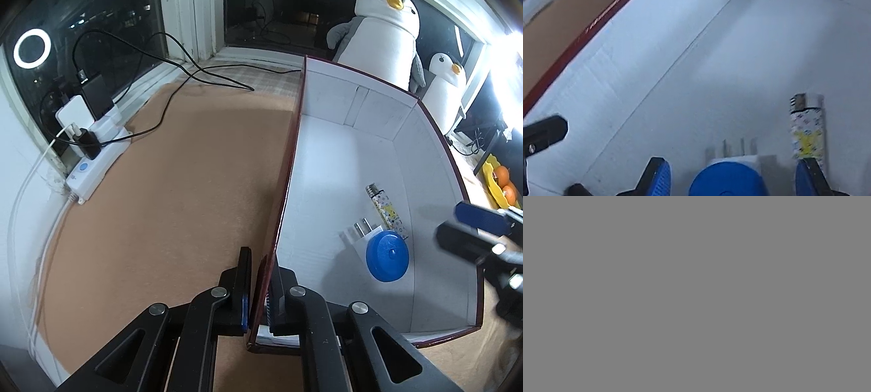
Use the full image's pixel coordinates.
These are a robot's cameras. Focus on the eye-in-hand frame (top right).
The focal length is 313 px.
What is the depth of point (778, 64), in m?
0.268
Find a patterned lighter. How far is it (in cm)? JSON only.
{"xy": [806, 131], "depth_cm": 22.2}
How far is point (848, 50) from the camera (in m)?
0.267
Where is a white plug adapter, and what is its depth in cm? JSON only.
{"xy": [747, 161], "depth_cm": 20.4}
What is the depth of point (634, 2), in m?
0.203
